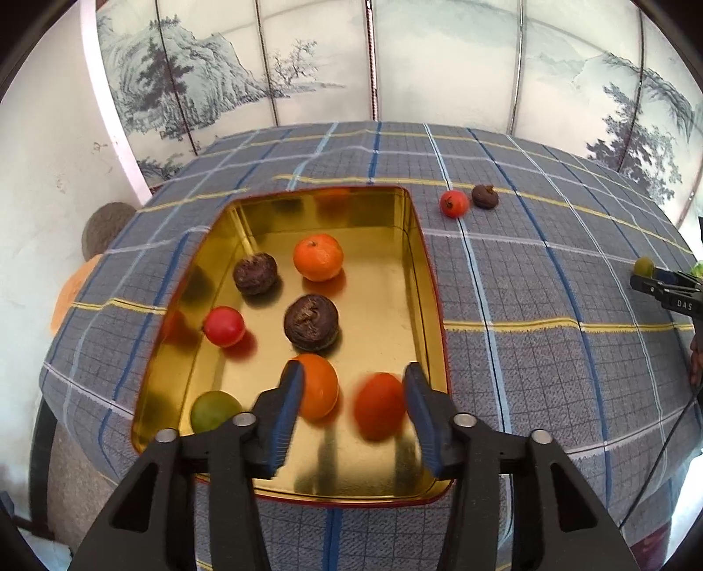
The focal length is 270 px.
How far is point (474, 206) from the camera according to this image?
289mm

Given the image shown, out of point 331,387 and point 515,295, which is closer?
point 331,387

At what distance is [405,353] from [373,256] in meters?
0.099

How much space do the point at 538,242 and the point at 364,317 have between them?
8.55 inches

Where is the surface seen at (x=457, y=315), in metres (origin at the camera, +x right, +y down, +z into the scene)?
(0.082, 0.014, 0.199)

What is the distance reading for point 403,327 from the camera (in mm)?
197

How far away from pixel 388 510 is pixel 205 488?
119mm

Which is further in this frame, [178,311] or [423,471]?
[178,311]

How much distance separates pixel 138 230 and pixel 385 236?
399 mm

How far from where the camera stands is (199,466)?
2.38 inches

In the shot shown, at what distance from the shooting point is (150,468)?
0.048 meters

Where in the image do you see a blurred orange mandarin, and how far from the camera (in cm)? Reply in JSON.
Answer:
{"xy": [380, 412], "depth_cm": 15.0}

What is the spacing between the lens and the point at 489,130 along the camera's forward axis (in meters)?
0.738

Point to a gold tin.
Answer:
[421, 281]

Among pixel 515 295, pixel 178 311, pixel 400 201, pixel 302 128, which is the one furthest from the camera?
pixel 302 128

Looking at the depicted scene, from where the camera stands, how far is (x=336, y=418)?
15.9 cm

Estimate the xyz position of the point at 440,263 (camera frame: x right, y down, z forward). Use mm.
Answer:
(80, -30, 233)

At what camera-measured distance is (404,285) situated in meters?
0.222

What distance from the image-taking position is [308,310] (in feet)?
0.576
